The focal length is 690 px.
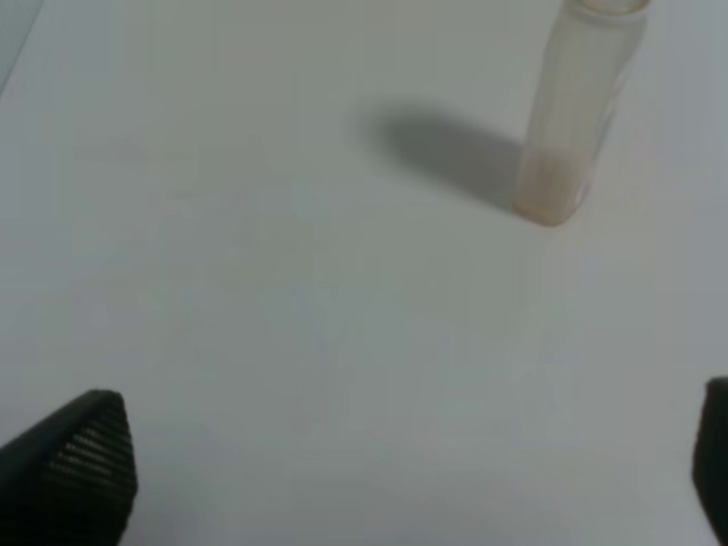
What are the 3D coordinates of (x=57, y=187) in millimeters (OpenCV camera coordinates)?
(-187, -50, 427)

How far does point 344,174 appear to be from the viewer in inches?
16.88

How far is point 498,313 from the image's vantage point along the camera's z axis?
0.360 metres

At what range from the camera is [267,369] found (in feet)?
1.120

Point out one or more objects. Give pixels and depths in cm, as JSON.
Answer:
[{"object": "bottle", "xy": [575, 113], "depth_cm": 34.0}]

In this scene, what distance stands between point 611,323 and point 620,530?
0.106m

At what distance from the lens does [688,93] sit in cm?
47.1

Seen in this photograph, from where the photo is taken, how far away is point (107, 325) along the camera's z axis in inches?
14.18

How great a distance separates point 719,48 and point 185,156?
1.257 ft

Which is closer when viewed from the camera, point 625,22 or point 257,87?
point 625,22

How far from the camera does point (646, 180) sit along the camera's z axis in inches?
16.54

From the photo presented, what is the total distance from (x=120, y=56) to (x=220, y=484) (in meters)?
0.345

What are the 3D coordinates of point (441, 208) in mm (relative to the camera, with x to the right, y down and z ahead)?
(47, -36, 408)

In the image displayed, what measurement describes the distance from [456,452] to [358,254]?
0.413 feet

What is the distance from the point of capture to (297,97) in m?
0.477

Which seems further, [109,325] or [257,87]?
[257,87]

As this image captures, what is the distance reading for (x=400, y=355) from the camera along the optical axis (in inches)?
13.57
